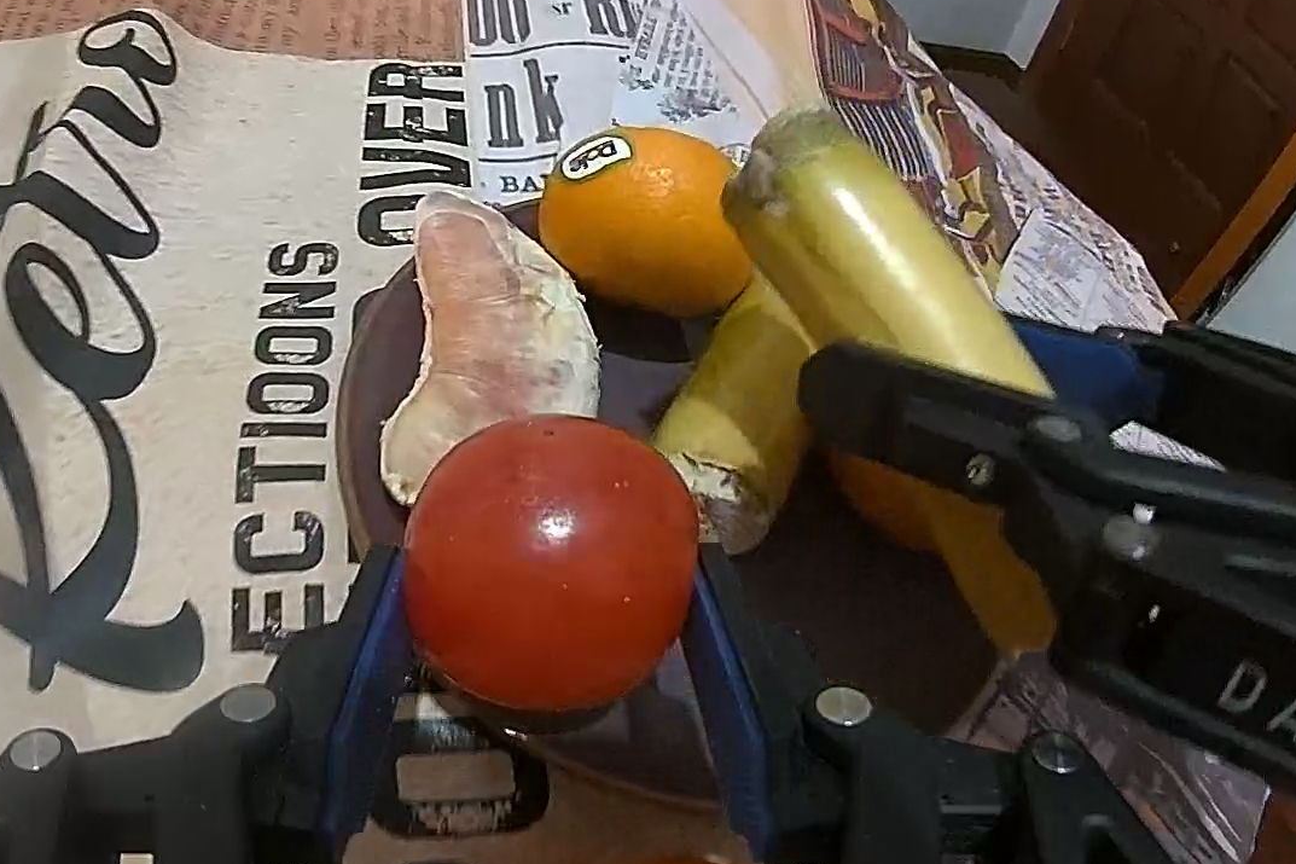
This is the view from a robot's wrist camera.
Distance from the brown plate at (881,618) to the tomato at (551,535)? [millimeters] 119 mm
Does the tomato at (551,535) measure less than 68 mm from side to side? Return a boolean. true
